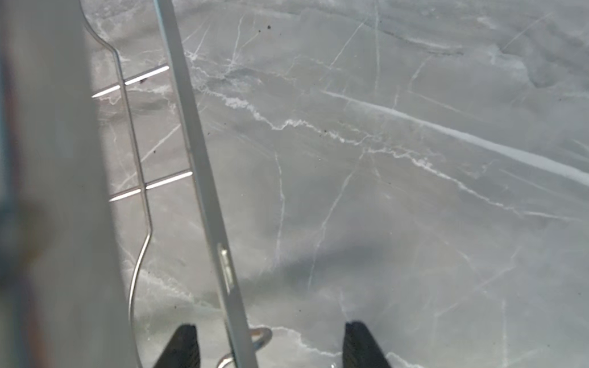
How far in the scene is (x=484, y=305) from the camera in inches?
6.42

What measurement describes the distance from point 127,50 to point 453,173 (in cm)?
17.2

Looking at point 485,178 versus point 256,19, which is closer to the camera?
point 485,178

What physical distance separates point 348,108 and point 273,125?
0.118ft

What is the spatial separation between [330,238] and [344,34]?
0.089m

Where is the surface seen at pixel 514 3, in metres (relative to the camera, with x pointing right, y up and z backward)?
(0.099, 0.076, -0.167)

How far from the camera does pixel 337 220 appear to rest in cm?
17.4

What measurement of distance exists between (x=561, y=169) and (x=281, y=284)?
12.5cm

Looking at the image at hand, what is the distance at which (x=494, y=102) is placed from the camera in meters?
0.166

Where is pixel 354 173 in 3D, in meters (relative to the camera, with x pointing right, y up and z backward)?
(0.026, 0.006, -0.174)

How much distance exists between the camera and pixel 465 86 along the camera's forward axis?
168mm

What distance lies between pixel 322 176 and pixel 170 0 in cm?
12.0

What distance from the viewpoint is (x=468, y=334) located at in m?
0.163

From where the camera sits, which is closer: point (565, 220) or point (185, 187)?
point (565, 220)

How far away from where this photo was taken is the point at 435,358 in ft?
0.541

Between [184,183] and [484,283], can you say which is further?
[184,183]

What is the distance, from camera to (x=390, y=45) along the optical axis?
17.4 cm

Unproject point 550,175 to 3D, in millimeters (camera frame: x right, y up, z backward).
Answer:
(104, 4, -162)

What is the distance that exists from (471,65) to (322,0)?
7.5cm

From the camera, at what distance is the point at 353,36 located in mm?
177

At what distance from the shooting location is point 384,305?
16.9 cm
